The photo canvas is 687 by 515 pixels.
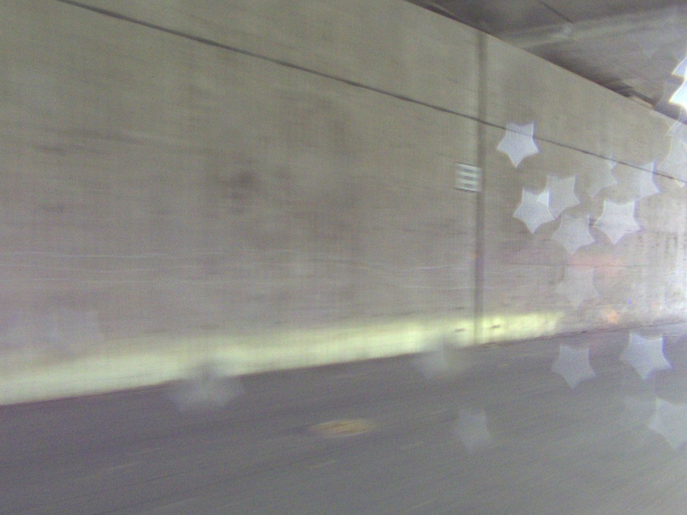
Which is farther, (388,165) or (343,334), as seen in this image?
(388,165)

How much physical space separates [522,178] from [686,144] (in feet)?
26.0

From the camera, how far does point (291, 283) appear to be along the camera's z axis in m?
6.83

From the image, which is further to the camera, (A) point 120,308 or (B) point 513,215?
(B) point 513,215

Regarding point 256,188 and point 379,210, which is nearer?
point 256,188

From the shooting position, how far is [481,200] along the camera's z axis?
907 cm

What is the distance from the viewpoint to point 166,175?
5919mm

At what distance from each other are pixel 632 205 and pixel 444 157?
6585mm

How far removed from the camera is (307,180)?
697cm

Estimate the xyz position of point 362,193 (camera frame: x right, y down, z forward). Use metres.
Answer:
(0.27, -0.86, 7.50)

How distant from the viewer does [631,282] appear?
1250cm

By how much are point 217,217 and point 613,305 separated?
969 cm

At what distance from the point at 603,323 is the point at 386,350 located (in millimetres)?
6543

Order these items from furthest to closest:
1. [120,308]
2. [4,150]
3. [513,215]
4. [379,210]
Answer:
1. [513,215]
2. [379,210]
3. [120,308]
4. [4,150]

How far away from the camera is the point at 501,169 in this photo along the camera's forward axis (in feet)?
30.8

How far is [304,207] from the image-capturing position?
6943 mm

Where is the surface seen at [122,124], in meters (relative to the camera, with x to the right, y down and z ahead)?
(-2.25, -1.30, 5.66)

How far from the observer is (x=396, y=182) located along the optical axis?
25.9 ft

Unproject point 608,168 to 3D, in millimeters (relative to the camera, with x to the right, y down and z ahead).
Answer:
(5978, -1936, 11771)

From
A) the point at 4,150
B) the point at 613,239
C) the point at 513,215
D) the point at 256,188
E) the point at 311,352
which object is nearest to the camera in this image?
the point at 4,150

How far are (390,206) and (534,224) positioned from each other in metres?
3.71

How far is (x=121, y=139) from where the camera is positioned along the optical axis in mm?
5646

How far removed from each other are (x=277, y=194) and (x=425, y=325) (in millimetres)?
3138
